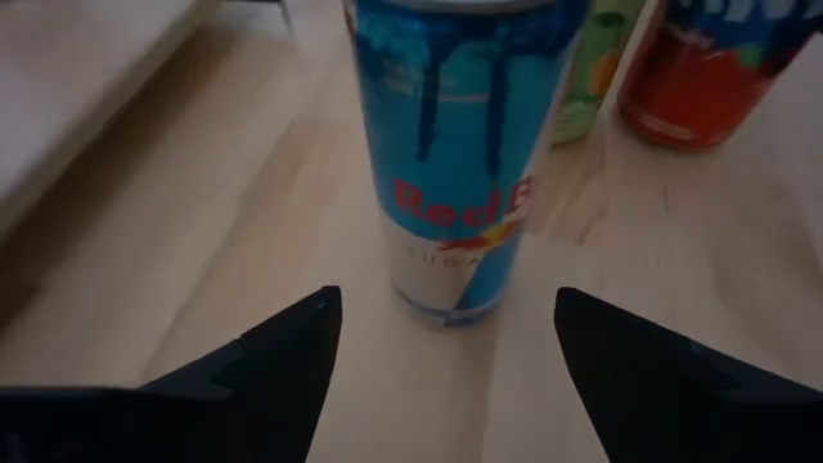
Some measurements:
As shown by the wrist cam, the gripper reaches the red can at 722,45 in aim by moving up.
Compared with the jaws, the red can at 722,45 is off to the right.
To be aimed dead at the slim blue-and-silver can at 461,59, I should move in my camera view up.
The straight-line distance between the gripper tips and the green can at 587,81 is 14.5 cm.
